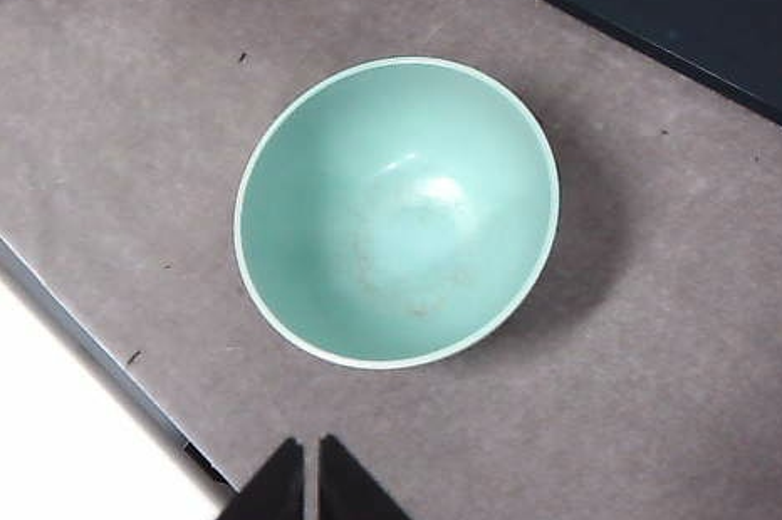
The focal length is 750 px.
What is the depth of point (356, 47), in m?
0.361
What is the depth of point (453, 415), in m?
0.303
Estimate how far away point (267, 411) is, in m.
0.329
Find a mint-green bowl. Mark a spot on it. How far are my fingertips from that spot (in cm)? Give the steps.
Where the fingertips would meet: at (313, 462), depth ≈ 12.3 cm
Mint-green bowl: at (396, 212), depth ≈ 33.0 cm
Ahead = object depth - fingertip depth = 33.0 - 12.3 = 20.7 cm
Right of the fingertips ≈ 3.8 cm
Down from the fingertips ≈ -6.0 cm
Total distance = sqrt(ahead^2 + right^2 + down^2) = sqrt(20.7^2 + 3.8^2 + (-6.0)^2) = 21.9 cm
